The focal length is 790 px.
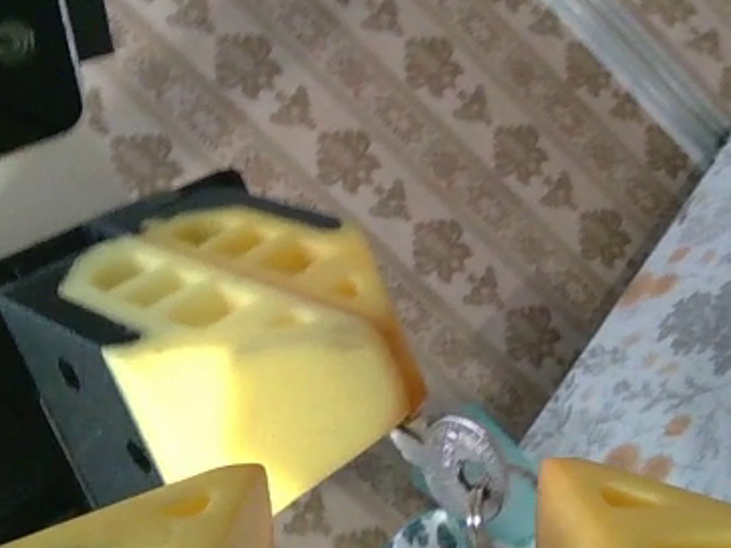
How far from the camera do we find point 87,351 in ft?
0.386

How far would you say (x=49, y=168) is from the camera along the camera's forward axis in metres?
0.164

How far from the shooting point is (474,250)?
827mm

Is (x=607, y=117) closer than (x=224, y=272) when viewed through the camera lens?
No

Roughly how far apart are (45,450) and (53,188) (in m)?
0.052

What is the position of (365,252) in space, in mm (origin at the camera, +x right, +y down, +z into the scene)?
(0, -4, 133)

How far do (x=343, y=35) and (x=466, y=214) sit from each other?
0.226m

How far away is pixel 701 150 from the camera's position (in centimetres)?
90.0

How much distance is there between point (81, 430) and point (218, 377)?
0.037 metres

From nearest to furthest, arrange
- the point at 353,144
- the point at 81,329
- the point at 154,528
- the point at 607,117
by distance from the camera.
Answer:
the point at 154,528 < the point at 81,329 < the point at 353,144 < the point at 607,117

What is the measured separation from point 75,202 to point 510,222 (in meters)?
0.707

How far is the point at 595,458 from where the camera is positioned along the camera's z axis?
0.637m

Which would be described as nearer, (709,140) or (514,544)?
(514,544)

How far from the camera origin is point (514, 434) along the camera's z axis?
83.4 centimetres

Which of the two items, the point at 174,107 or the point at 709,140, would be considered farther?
the point at 709,140

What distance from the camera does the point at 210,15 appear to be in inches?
29.62

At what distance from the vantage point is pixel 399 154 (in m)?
0.806

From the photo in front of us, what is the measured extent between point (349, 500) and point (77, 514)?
2.105ft

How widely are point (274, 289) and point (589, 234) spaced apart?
0.792 meters

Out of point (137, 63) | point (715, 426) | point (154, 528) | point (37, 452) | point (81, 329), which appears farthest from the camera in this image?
point (137, 63)

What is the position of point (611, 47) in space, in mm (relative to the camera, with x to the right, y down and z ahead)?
(280, -257, 864)

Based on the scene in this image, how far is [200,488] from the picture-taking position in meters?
0.086

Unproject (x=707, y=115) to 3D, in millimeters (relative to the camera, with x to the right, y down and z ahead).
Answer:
(397, -182, 881)
